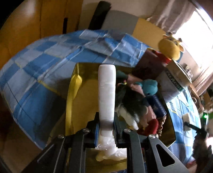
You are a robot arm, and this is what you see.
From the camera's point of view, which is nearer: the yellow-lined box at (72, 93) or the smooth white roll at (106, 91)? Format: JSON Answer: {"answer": "smooth white roll"}
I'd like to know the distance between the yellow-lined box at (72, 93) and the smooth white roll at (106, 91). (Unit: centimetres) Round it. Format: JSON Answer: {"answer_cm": 15}
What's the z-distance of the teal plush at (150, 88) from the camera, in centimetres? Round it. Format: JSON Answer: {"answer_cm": 22}
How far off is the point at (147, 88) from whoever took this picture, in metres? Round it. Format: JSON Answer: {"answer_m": 0.23}
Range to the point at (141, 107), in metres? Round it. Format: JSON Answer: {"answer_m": 0.19}
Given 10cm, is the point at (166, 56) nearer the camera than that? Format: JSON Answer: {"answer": false}
